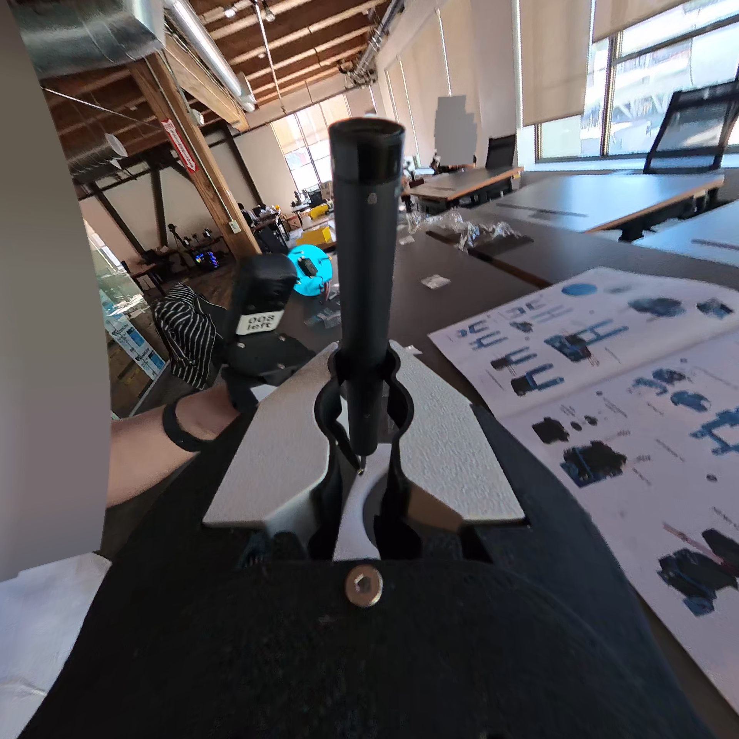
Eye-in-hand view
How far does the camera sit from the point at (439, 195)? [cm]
287.4 centimeters.
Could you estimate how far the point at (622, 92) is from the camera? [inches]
Approximately 128.2 inches.
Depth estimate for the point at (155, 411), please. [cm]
About 33.2 centimeters.
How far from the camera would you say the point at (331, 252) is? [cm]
Estimated at 278.1 centimeters.
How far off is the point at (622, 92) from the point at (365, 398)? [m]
Best guess: 5.034 meters.
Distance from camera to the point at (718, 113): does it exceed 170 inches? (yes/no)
No.
